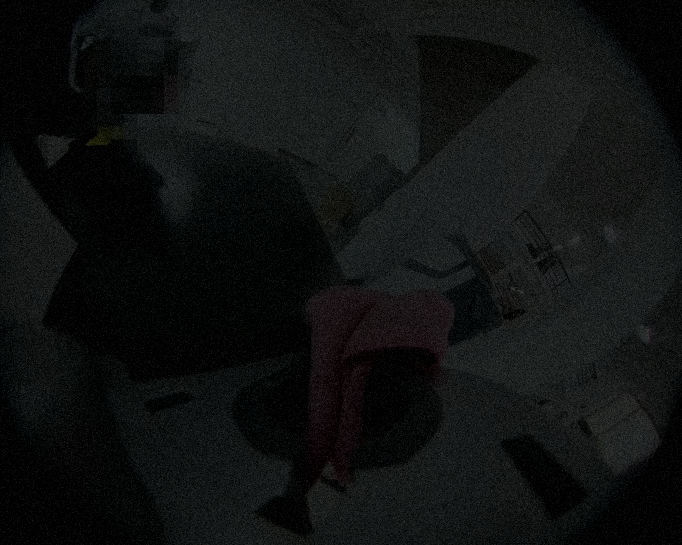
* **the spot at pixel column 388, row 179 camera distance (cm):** 186
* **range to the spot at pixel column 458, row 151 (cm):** 64
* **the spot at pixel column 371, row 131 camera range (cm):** 271
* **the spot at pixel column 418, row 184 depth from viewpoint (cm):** 83
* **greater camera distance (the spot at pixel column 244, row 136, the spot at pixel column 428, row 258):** spot at pixel column 244, row 136
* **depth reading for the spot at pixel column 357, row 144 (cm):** 292
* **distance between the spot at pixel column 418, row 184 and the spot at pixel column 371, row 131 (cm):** 302
